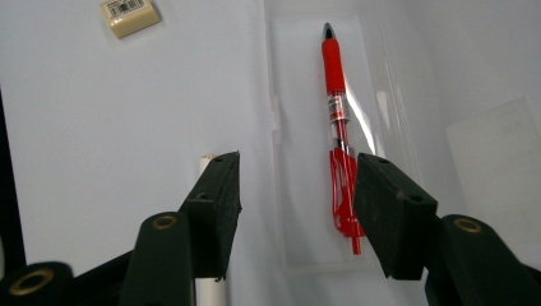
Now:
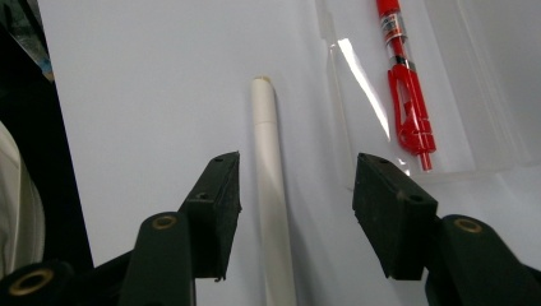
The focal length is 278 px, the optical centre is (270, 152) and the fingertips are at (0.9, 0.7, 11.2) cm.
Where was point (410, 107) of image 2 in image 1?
[346, 191]
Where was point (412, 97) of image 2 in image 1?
[349, 181]
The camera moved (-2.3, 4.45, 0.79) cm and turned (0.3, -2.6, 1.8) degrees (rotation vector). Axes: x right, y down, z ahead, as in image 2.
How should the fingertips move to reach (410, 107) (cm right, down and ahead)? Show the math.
Same point in image 1: (346, 191)
Lens distortion: small
Corrected for the turn = (346, 191) rotated by (-0.3, 2.6, -1.8) degrees = (361, 190)
Disparity in y = 190 − 107 = 83 px
Pixels from centre = 190 − 152 = 38 px
Depth = (focal length × move down − pixels from centre × move ahead) ÷ disparity = (278 × 4.45 − 38 × 0.79) ÷ 83 = (1237.1 − 30.02) ÷ 83 = 1207.08 ÷ 83 = 14.5 cm
Right of the camera = (x − centre x) × depth ÷ focal length = (410 − 270) × 14.5 ÷ 278 = 7.3 cm
Down from the camera = (y − centre y) × depth ÷ focal length = (107 − 152) × 14.5 ÷ 278 = -2.3 cm
From the fingertips = (right, down, depth) − fingertips = (7.3, -2.3, 14.5) − (0.9, 0.7, 11.2) = (6.4, -3.0, 3.3) cm
Between the fingers? no
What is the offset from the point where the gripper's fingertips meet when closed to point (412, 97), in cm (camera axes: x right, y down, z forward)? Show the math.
Same point in image 1: (349, 181)
Lens distortion: small
Corrected for the turn = (349, 181) rotated by (-0.3, 2.6, -1.8) degrees = (364, 180)
Disparity in y = 180 − 97 = 83 px
Pixels from centre = 180 − 152 = 28 px
Depth = (focal length × move down − pixels from centre × move ahead) ÷ disparity = (278 × 4.45 − 28 × 0.79) ÷ 83 = (1237.1 − 22.12) ÷ 83 = 1214.98 ÷ 83 = 14.6 cm
Right of the camera = (x − centre x) × depth ÷ focal length = (412 − 270) × 14.6 ÷ 278 = 7.5 cm
Down from the camera = (y − centre y) × depth ÷ focal length = (97 − 152) × 14.6 ÷ 278 = -2.9 cm
From the fingertips = (right, down, depth) − fingertips = (7.5, -2.9, 14.6) − (0.9, 0.7, 11.2) = (6.6, -3.6, 3.4) cm
Between the fingers? no
